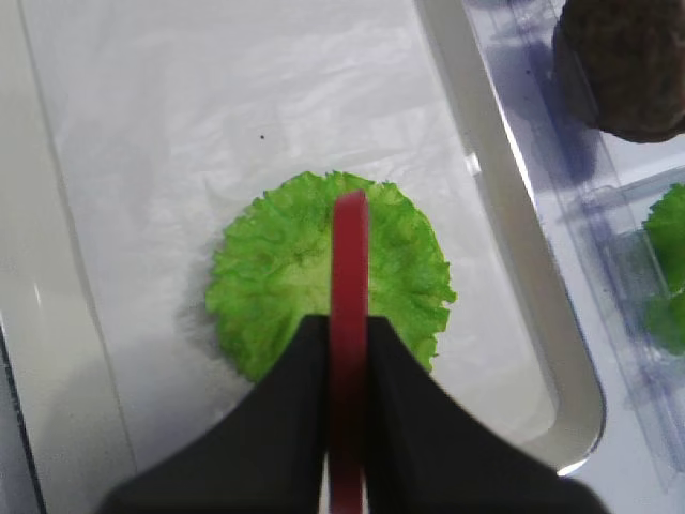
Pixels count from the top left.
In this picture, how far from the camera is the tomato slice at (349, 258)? Roughly 10.7 cm
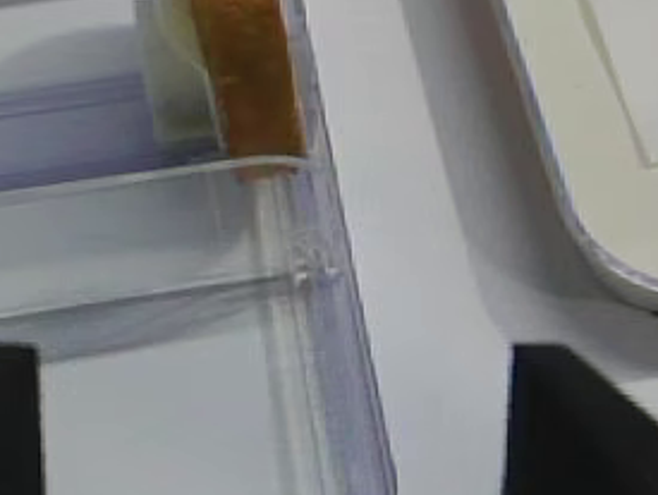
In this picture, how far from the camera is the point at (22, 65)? Roughly 35.3 cm
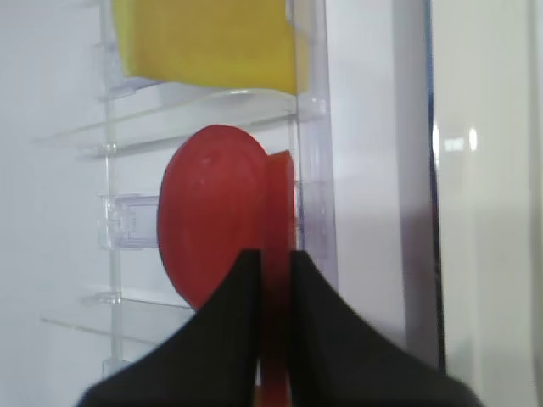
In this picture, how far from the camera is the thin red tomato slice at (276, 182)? Roughly 10.8 cm
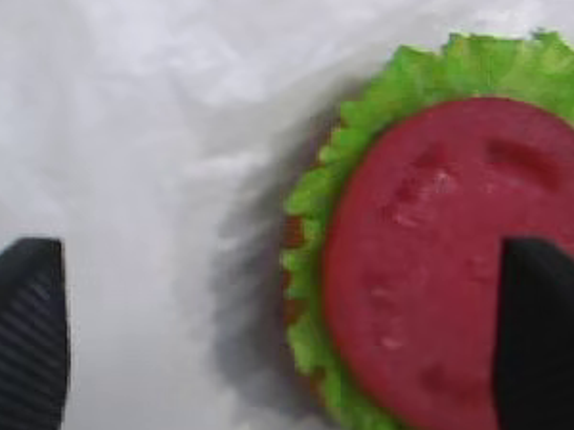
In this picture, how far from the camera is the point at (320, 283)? Roughly 22.3 cm
